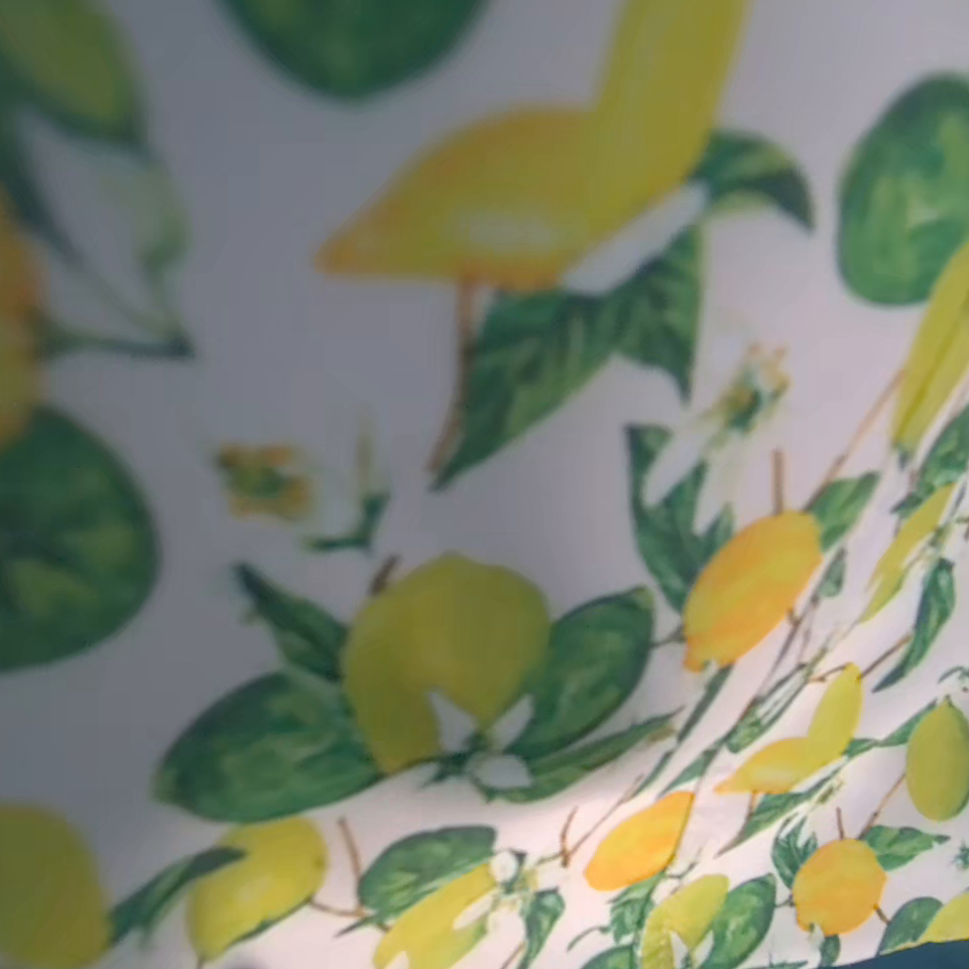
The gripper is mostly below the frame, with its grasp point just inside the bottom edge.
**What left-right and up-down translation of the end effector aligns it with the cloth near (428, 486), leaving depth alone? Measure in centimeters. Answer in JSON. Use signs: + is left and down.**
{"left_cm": 0.8, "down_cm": -6.6}

